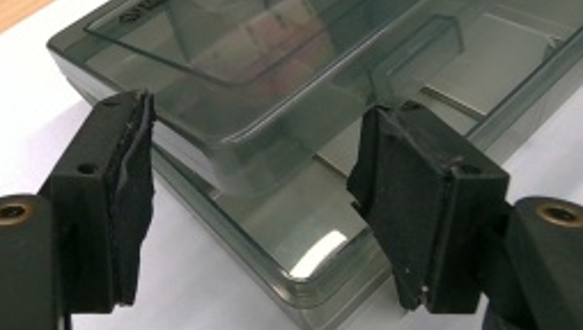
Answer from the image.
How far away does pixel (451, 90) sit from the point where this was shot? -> 19.0 centimetres.
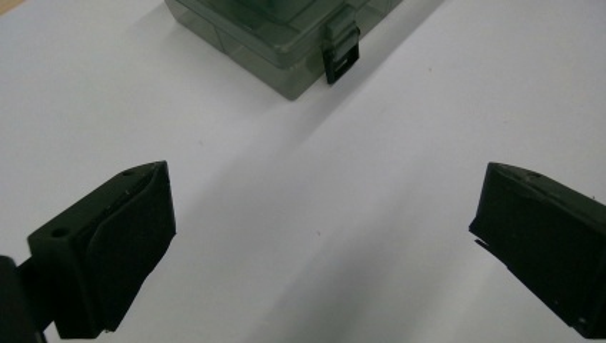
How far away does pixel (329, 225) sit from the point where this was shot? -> 15.9 centimetres.
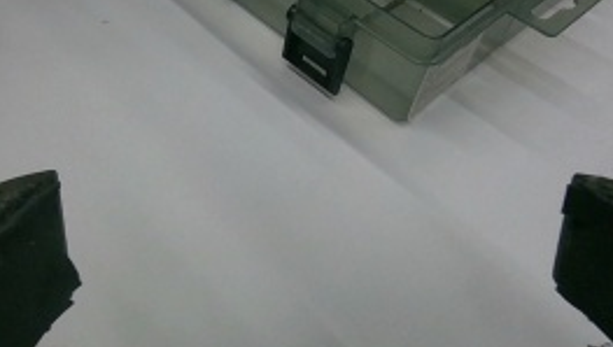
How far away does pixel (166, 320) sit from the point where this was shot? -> 13.7 centimetres.
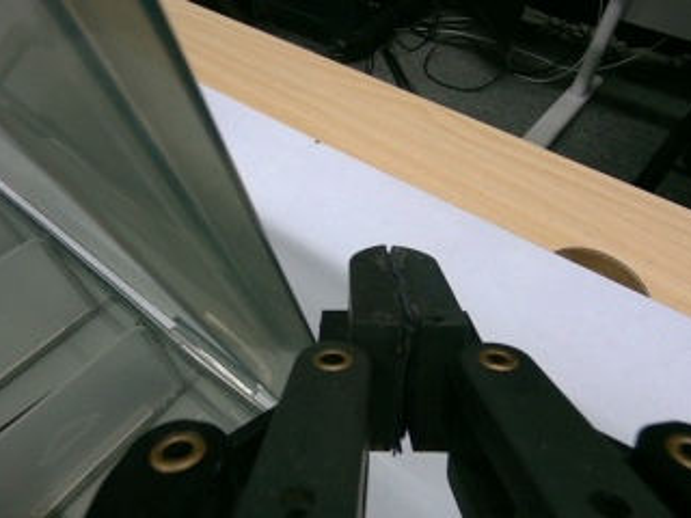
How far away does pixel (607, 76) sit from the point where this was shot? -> 151.1 centimetres.
